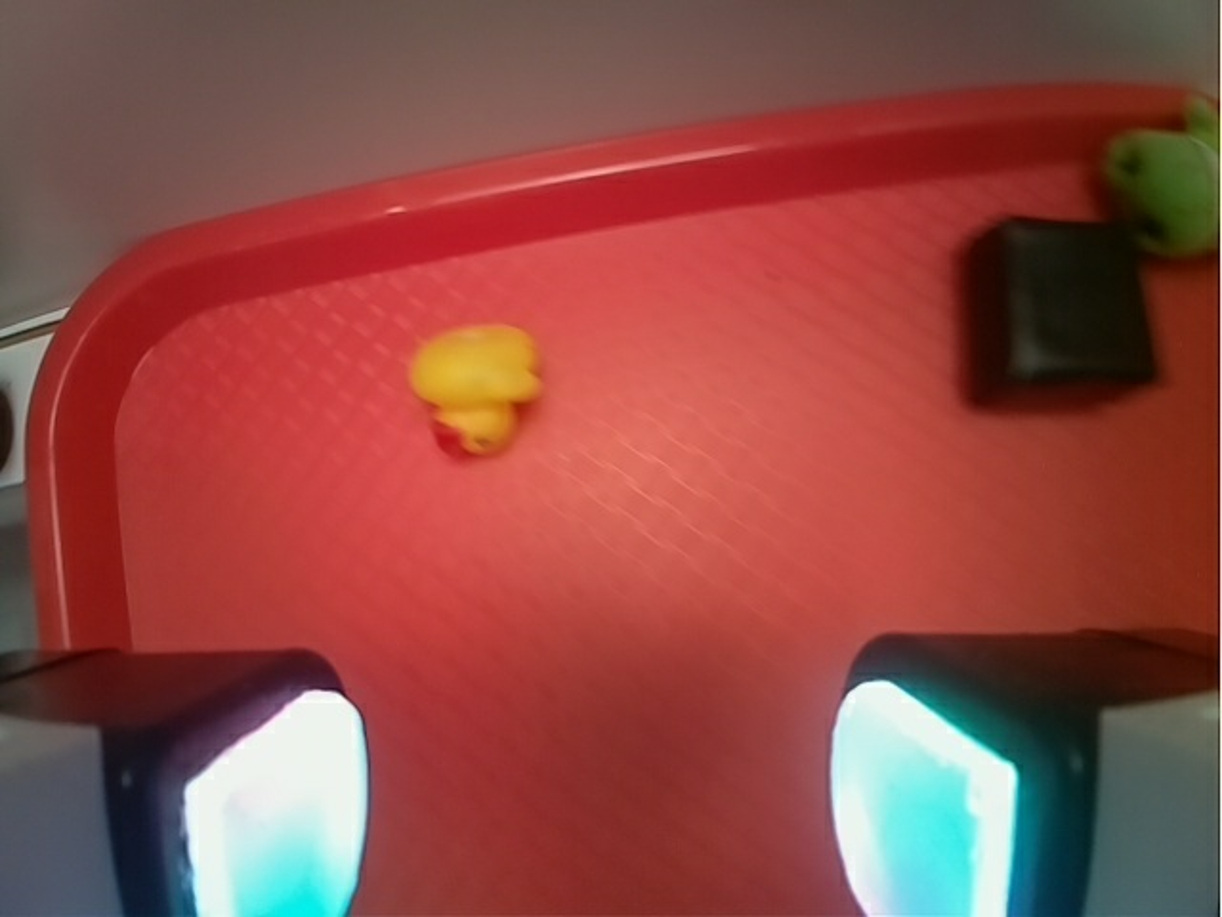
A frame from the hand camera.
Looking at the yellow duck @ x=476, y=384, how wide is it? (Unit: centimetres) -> ~3.1 cm
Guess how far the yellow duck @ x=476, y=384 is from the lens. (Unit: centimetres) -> ~15.2 cm
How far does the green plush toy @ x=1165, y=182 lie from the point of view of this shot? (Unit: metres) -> ~0.155 m
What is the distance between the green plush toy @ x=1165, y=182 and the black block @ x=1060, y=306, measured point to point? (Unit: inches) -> ~2.3 in
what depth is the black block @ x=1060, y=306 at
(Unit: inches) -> ~5.9 in
